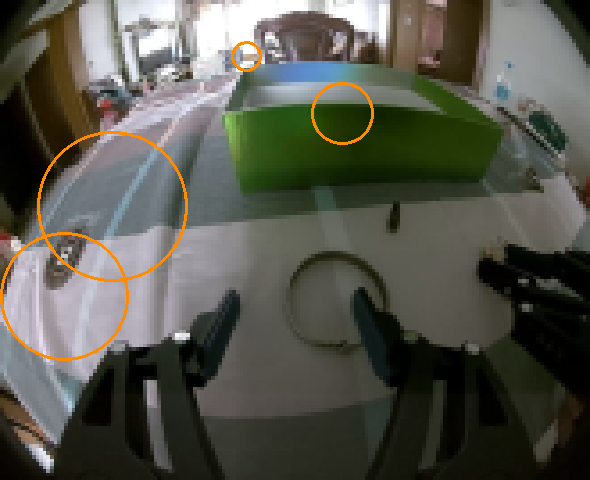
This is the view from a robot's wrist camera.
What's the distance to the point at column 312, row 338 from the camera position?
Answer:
About 11.4 centimetres
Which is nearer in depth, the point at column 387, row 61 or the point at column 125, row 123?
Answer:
The point at column 125, row 123
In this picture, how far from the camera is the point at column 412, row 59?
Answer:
About 150.4 centimetres
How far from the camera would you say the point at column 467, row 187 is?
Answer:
About 19.1 centimetres
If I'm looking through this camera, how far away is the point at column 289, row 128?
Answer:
About 14.2 centimetres
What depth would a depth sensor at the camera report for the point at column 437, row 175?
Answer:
About 18.9 centimetres
